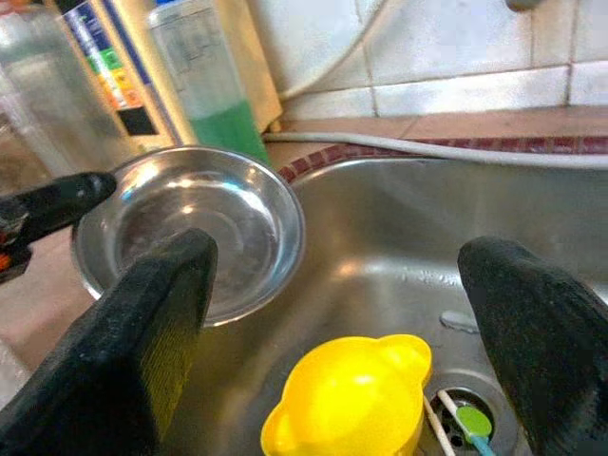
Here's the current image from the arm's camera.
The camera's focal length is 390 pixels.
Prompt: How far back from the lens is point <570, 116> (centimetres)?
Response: About 32.4 cm.

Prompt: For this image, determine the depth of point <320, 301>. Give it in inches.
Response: About 16.6 in.

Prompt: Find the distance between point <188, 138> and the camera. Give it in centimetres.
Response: About 38.2 cm.

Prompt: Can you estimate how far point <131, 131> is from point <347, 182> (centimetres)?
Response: About 25.3 cm.

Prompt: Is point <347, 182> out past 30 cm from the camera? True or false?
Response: True.

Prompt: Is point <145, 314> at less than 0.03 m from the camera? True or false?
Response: False.

